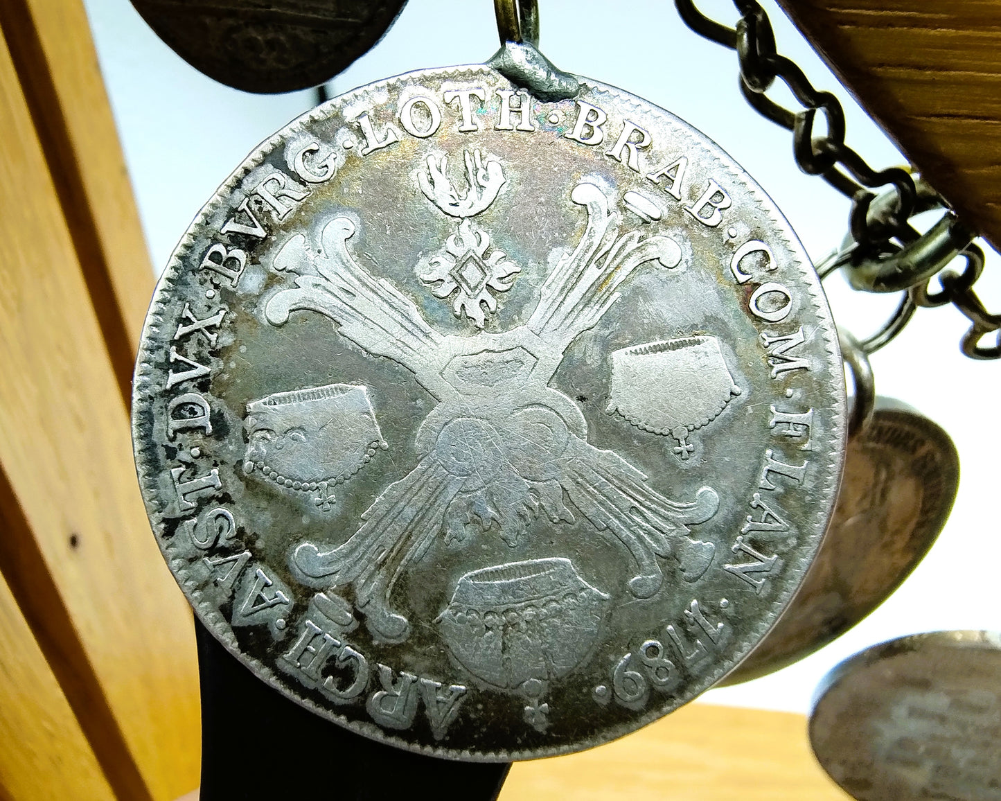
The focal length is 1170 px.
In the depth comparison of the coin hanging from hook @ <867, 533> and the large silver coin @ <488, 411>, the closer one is the large silver coin.
